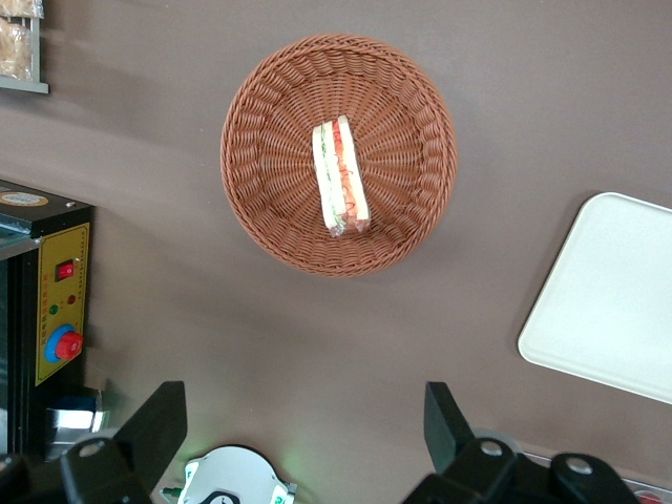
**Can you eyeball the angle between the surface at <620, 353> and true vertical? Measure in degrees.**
89°

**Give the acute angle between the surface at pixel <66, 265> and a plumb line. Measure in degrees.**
3°

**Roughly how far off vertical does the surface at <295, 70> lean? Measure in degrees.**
31°

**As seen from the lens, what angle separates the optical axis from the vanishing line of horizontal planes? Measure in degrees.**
72°

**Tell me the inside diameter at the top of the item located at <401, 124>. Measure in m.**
0.273 metres

